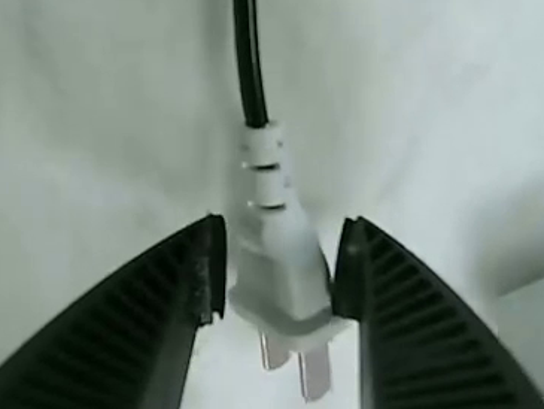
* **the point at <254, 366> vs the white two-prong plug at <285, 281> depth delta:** 1.1 in
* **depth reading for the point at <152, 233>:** 5.3 in
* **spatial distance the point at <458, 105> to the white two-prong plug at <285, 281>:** 1.7 in
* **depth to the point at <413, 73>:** 4.7 in
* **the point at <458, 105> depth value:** 4.8 in
